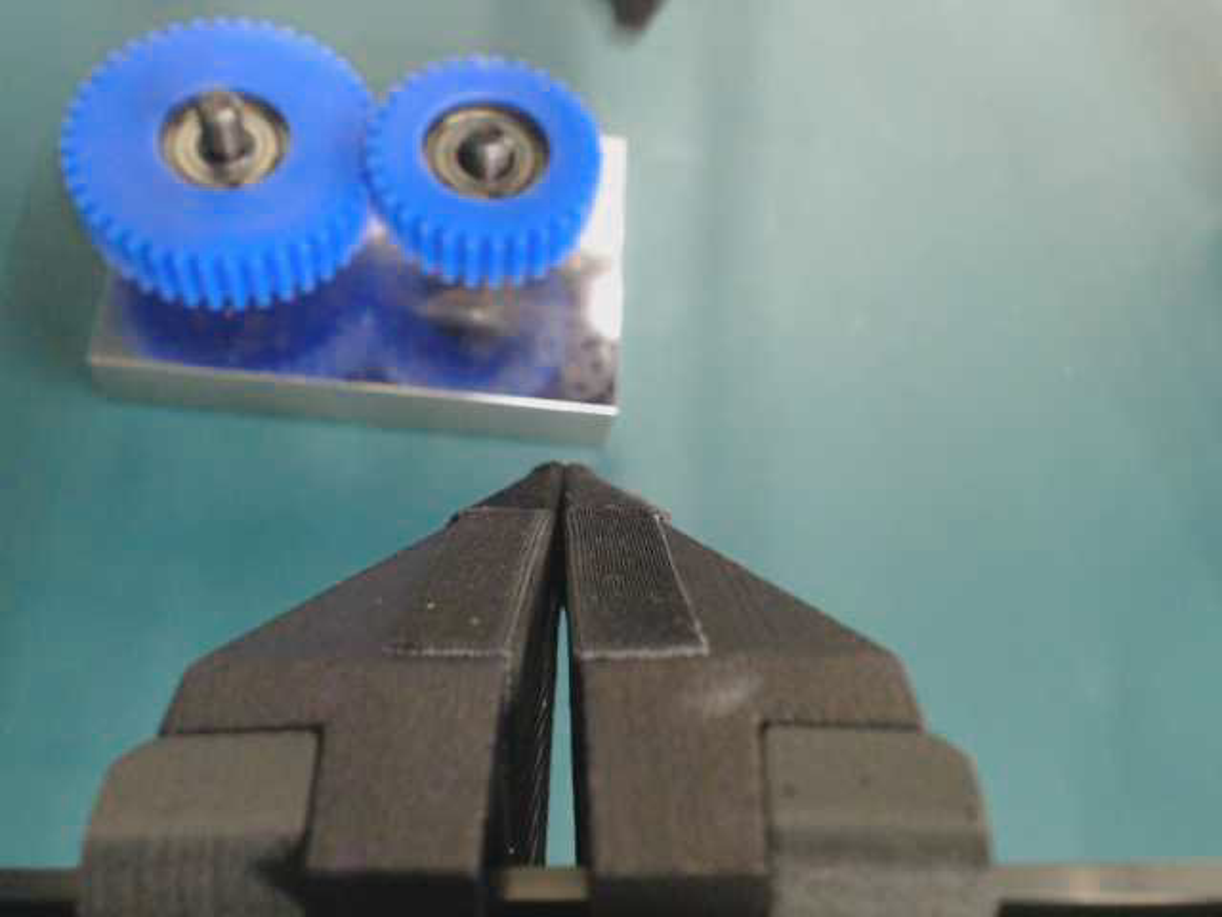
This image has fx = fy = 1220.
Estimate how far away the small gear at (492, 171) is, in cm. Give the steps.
Real size: about 6.1 cm
Edge pixels: (369, 171), (598, 171)
Apparent size = 598 - 369 = 229 px
Depth = focal length * real size / apparent size = 1220 * 6.1 / 229 = 32.5 cm
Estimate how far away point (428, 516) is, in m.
0.359
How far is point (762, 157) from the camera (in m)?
0.439
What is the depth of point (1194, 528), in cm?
39.7
